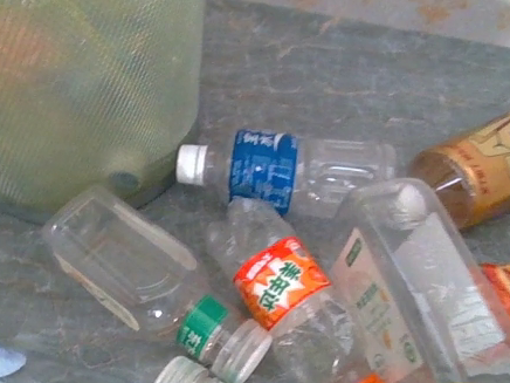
If the photo were cut along a vertical line running between the orange-label bottle at (281, 274) and the orange-filled bottle at (491, 169), which piece would hold the orange-label bottle at (281, 274), the left or right one?
Left.
If the items were listed from top to bottom as they appear in the image, would the orange-label bottle at (281, 274) come before the orange-filled bottle at (491, 169)?
No.
Which side of the image centre has room free of the orange-filled bottle at (491, 169), left or right?
Left.
If y counts upward from the bottom of the image, does max(y of the orange-filled bottle at (491, 169), y of the orange-label bottle at (281, 274)) equal the y of the orange-filled bottle at (491, 169)?
Yes.
